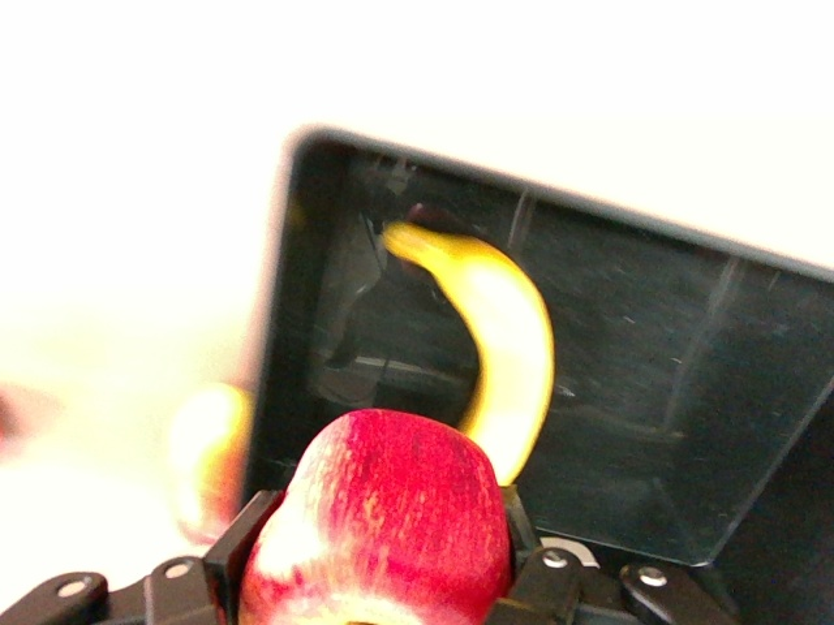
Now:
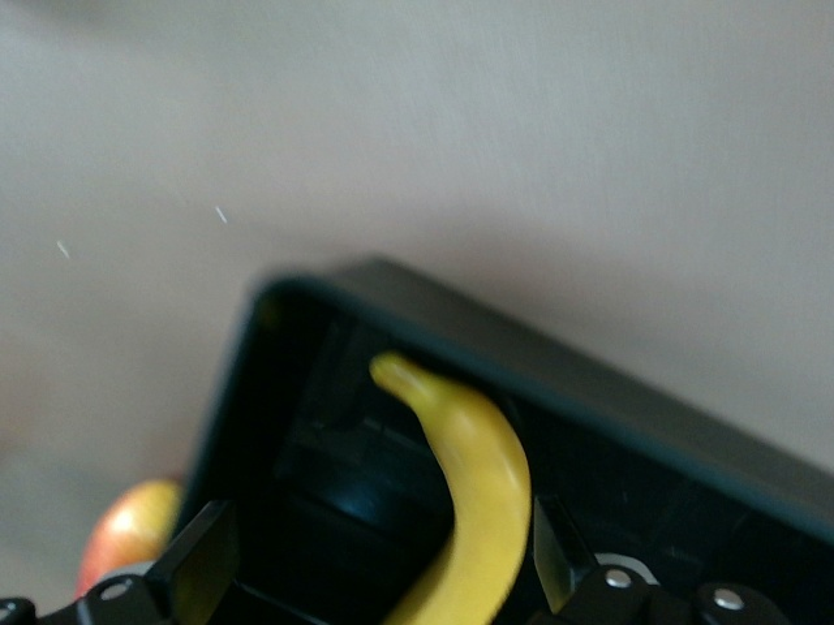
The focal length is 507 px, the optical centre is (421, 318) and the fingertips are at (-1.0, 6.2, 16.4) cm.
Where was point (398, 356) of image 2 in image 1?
[404, 225]
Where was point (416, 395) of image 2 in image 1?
[431, 255]
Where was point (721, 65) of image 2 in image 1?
out of view
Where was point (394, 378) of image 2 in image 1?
[409, 245]
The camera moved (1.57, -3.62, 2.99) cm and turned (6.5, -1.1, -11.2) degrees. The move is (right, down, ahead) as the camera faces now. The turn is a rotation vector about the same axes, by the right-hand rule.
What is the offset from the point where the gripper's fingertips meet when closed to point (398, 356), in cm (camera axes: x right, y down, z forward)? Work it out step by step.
In image 1: (404, 225)
Lens distortion: small
Without the rotation = (404, 225) rotated by (-6.5, 1.1, 11.2) degrees = (426, 283)
Parallax in y = 283 - 356 = -73 px
Pixels from centre = 283 - 318 = -35 px
Depth = (focal length * move down - pixels from centre * move ahead) / parallax = (507 * (-3.62) - (-35) * 2.99) / (-73) = (-1835.34 - (-104.65)) / (-73) = -1730.69 / (-73) = 23.7 cm
Right of the camera = (x - centre x) * depth / focal length = (398 - 421) * 23.7 / 507 = -1.1 cm
Down from the camera = (y - centre y) * depth / focal length = (356 - 318) * 23.7 / 507 = 1.8 cm
Offset = (right, down, depth) - fingertips = (-1.1, 1.8, 23.7) - (-1.0, 6.2, 16.4) = (-0.1, -4.4, 7.3) cm
Between the fingers? no
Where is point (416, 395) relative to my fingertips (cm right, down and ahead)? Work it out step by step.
In image 1: (431, 255)
Lens distortion: small
Without the rotation = (431, 255) rotated by (-6.5, 1.1, 11.2) degrees = (447, 317)
Parallax in y = 317 - 395 = -78 px
Pixels from centre = 317 - 318 = -1 px
Depth = (focal length * move down - pixels from centre * move ahead) / parallax = (507 * (-3.62) - (-1) * 2.99) / (-78) = (-1835.34 - (-2.99)) / (-78) = -1832.35 / (-78) = 23.5 cm
Right of the camera = (x - centre x) * depth / focal length = (416 - 421) * 23.5 / 507 = -0.2 cm
Down from the camera = (y - centre y) * depth / focal length = (395 - 318) * 23.5 / 507 = 3.6 cm
Offset = (right, down, depth) - fingertips = (-0.2, 3.6, 23.5) - (-1.0, 6.2, 16.4) = (0.8, -2.6, 7.1) cm
Between the fingers? no
